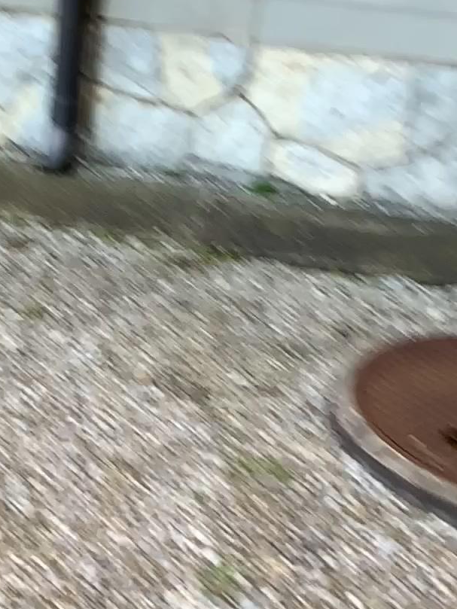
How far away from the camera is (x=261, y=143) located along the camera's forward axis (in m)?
4.48

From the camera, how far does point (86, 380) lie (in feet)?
9.92

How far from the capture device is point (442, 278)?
397cm

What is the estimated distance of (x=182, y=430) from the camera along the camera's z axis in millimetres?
2852

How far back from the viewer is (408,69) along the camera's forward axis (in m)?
4.30

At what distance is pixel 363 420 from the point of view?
2.88m

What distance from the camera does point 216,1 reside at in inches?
168

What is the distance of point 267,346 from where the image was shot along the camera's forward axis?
3.32m

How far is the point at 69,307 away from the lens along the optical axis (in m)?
3.41
